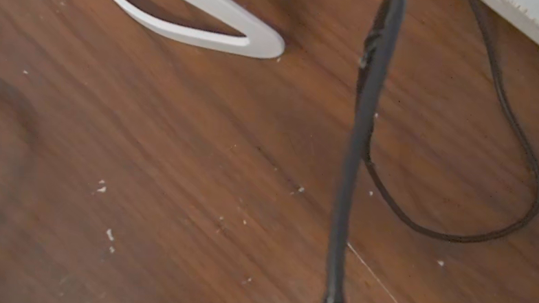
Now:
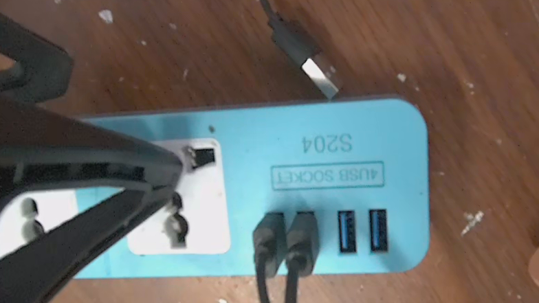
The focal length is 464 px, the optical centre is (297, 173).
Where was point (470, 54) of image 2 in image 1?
out of view
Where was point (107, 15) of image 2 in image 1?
out of view
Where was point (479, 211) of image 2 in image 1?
out of view
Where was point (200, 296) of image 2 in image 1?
out of view
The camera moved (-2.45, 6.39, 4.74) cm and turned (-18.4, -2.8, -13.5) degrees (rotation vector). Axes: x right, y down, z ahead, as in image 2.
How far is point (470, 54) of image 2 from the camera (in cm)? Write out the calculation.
Same point in image 1: out of view, so can't triangulate
Depth by eye ≈ 15.7 cm
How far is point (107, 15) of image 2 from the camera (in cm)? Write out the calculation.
Same point in image 1: out of view, so can't triangulate
Depth by eye ≈ 16.9 cm
